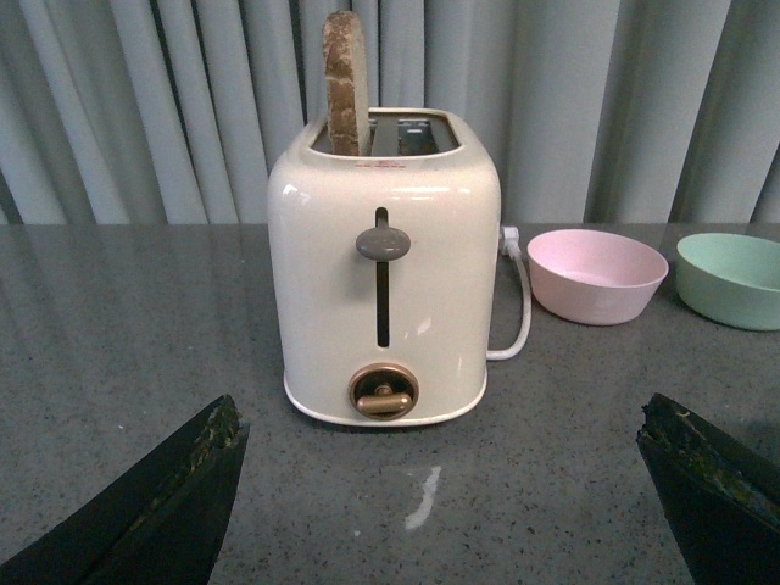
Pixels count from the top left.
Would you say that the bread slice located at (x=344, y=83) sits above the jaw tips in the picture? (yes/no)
Yes.
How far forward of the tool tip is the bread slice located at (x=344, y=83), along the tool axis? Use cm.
23.0
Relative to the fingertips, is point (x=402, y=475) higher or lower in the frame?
Lower.
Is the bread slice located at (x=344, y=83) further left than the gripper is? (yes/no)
Yes.
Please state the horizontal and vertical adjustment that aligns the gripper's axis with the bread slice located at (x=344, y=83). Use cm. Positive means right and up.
-3.5, 3.7
